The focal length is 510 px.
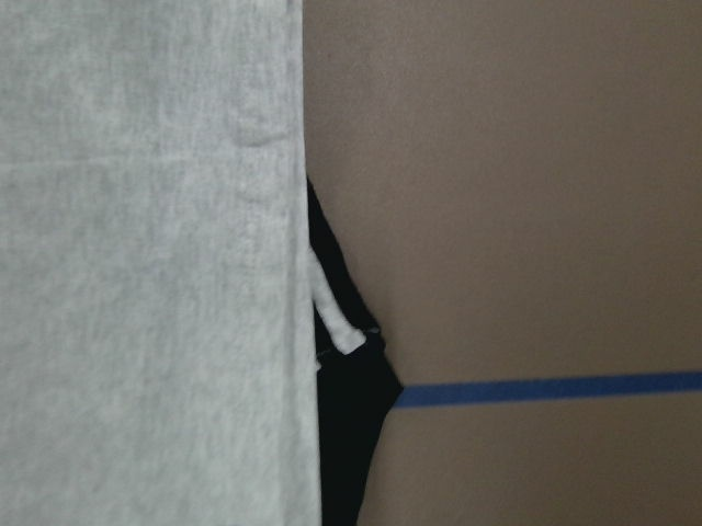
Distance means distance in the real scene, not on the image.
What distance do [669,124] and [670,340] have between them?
0.114 meters

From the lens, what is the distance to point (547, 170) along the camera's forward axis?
0.825 ft

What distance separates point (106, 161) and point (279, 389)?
0.117 m

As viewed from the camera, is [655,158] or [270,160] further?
[655,158]

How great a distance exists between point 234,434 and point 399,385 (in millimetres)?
72

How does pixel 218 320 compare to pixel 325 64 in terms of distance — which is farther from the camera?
pixel 325 64

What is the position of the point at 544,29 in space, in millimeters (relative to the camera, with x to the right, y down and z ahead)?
(100, -121, 262)

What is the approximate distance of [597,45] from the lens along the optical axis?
10.51 inches

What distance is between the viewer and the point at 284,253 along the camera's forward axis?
8.47 inches

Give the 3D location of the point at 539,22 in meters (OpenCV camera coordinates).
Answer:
(0.097, -0.124, 0.263)

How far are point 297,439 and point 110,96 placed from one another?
16.2 cm

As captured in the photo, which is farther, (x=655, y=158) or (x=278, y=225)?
(x=655, y=158)

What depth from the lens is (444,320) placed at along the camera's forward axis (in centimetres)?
23.1

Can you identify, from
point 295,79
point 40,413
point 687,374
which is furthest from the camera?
point 687,374

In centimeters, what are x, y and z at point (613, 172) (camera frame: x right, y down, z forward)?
(13.3, -4.5, 25.8)

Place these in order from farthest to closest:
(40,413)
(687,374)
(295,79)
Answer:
(687,374) > (295,79) > (40,413)

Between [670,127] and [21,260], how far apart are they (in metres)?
0.315

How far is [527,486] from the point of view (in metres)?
0.228

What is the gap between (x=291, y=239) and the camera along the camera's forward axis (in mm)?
217

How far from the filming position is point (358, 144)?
23.5cm

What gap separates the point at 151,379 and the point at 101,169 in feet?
0.289

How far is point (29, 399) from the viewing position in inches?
7.57

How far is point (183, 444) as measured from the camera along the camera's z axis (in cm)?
19.9
